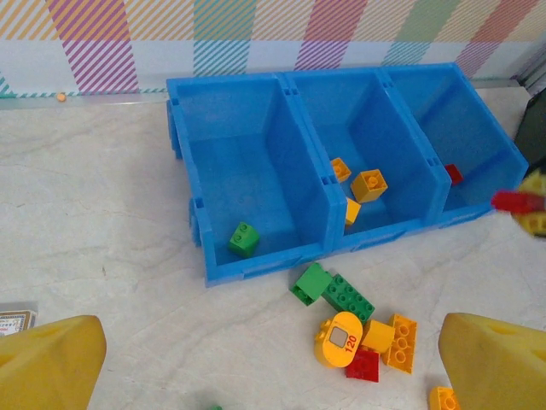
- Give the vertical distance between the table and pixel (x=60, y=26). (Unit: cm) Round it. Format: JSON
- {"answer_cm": 10}
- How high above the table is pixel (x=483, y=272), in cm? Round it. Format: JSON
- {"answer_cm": 0}
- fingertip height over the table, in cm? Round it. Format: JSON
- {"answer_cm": 32}
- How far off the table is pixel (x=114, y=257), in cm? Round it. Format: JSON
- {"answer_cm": 0}
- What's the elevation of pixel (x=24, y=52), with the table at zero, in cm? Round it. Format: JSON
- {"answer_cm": 6}
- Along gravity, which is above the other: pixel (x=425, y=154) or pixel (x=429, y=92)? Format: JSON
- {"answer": "pixel (x=425, y=154)"}
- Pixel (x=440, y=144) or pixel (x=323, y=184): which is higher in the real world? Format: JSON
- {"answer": "pixel (x=323, y=184)"}
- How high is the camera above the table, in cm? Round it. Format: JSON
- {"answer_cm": 41}
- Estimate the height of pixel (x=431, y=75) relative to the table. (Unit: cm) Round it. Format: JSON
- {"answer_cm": 10}
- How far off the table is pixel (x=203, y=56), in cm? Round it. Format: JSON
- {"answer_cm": 5}
